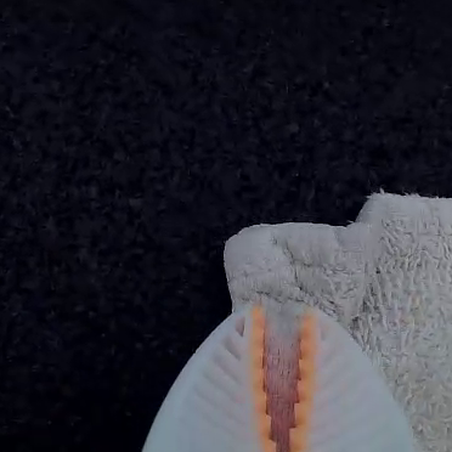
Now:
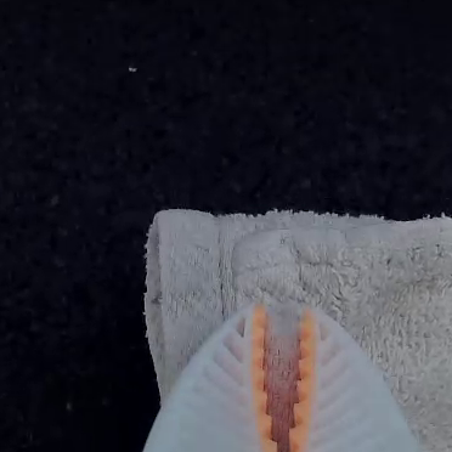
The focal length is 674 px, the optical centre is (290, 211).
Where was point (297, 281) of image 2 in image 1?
moved
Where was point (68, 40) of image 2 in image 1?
out of view
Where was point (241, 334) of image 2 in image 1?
moved
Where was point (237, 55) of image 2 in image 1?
out of view
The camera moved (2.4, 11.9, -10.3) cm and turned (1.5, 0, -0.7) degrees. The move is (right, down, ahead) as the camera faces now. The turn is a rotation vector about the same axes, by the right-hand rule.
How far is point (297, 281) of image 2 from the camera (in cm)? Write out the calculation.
Same point in image 1: it moved, so can't triangulate
Depth by eye: about 14.5 cm
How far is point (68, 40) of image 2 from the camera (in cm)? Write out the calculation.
Same point in image 1: out of view, so can't triangulate
Depth by eye: about 19.5 cm
